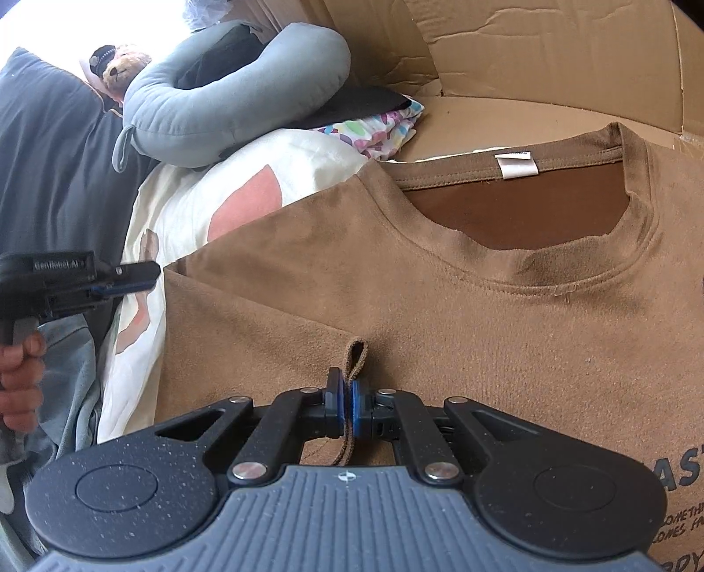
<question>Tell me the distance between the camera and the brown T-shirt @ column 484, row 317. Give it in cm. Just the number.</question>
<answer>14.9</answer>
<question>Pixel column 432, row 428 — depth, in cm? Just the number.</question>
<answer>7.4</answer>
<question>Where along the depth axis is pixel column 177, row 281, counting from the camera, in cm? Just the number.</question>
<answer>24.3</answer>
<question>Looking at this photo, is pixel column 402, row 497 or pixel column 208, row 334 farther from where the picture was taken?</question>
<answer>pixel column 208, row 334</answer>
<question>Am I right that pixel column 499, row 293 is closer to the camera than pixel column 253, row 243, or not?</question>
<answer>Yes</answer>
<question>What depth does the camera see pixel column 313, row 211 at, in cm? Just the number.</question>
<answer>22.8</answer>
